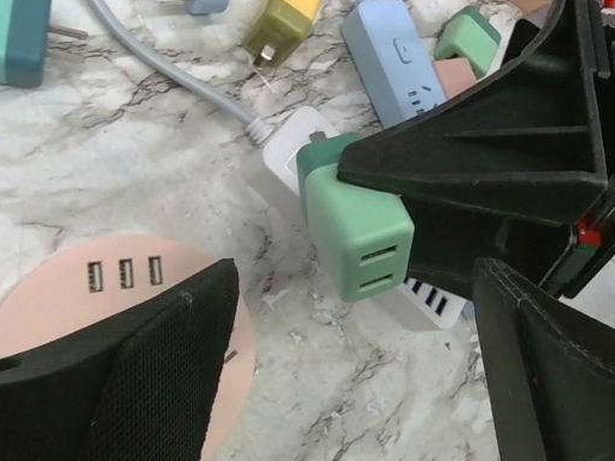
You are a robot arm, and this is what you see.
Query: From the camera's view, is it untrue that the teal charger cube near <359, 222> is not to the left of the pink round socket hub?
[a] yes
[b] no
Result: b
Query: To swap the places of the teal charger cube near <359, 222> and the pink round socket hub, which way in the image must the teal charger cube near <359, 222> move, left or right?
[a] left
[b] right
Result: a
Query: If you moved straight from the lens to each object at the same pace, which trip, to the blue power strip or the pink round socket hub, would be slower?
[a] the pink round socket hub
[b] the blue power strip
Result: b
